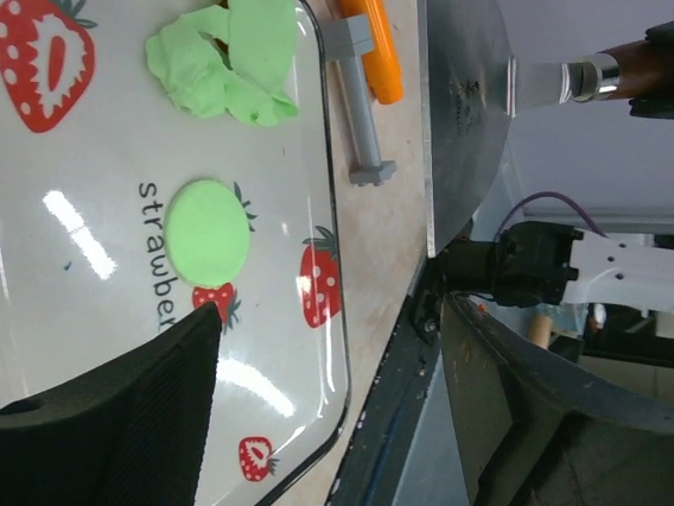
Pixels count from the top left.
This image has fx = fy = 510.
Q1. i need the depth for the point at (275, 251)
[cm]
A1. Approximately 37.6 centimeters

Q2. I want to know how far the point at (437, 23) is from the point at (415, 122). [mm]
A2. Approximately 426 millimeters

